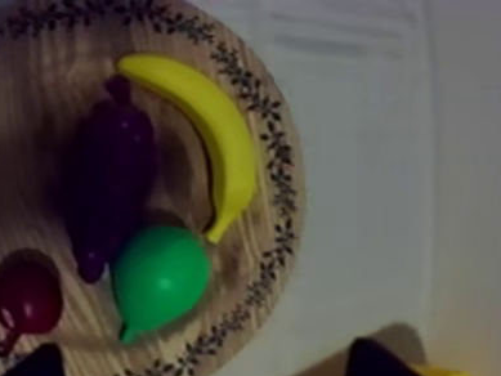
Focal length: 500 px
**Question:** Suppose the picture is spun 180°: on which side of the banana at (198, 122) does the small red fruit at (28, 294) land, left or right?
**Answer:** right

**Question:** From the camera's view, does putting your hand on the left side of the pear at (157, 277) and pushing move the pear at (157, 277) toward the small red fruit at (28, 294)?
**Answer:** no

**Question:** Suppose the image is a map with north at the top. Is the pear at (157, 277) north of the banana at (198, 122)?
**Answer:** no

